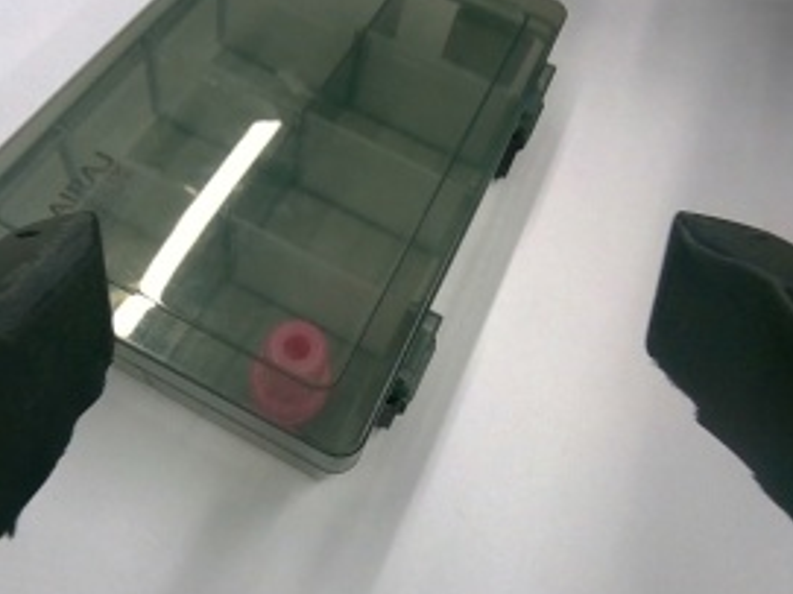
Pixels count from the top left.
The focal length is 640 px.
Q: Work out how long the pink spool at (291, 373) is.
A: about 3.0 centimetres
Q: Which is nearest the camera out of the compartment box at (279, 136) and the pink spool at (291, 373)?
A: the pink spool
Q: For a two-finger grasp, how wide is the pink spool at (291, 373)?
A: about 2.0 centimetres
